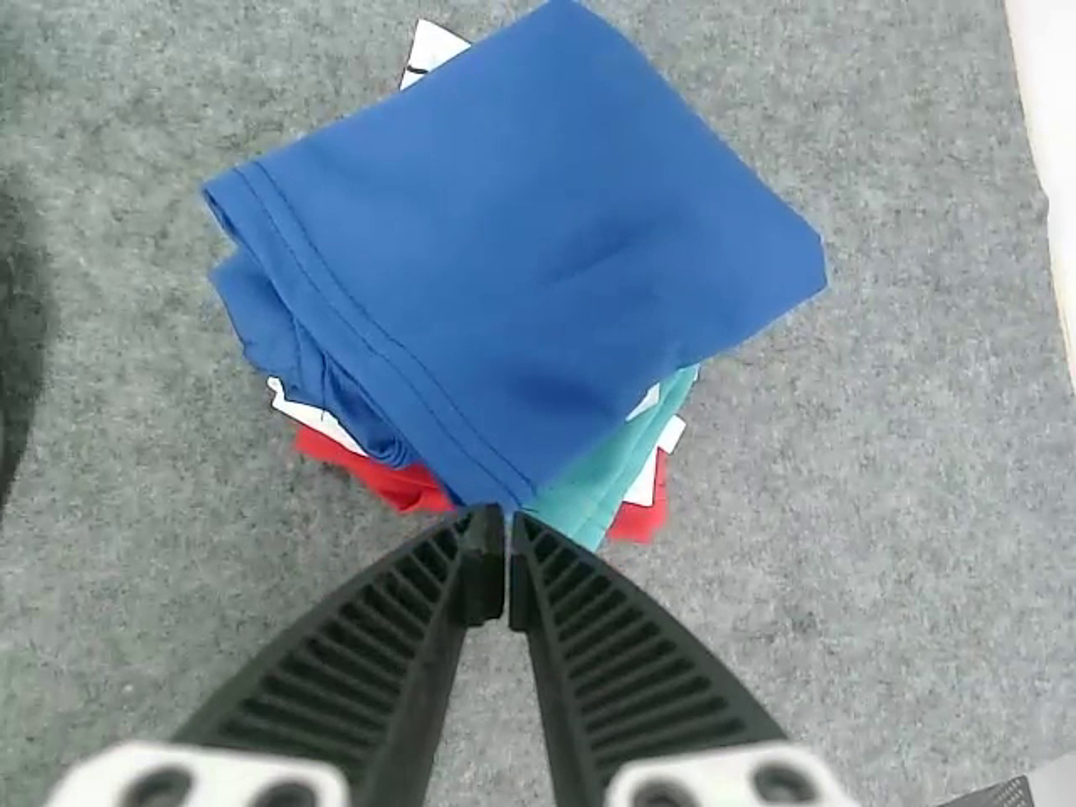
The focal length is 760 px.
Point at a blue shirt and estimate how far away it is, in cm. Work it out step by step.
Pixel: (523, 286)
Edges: (292, 398), (689, 109)
Apparent span = √((689 − 292)² + (398 − 109)²) = 491 px
True span ≈ 17.1 cm
Distance = focal length × true span / apparent span = 760 × 17.1 / 491 = 26.5 cm
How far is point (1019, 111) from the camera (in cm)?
42.7
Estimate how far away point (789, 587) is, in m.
0.357
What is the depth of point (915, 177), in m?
0.400
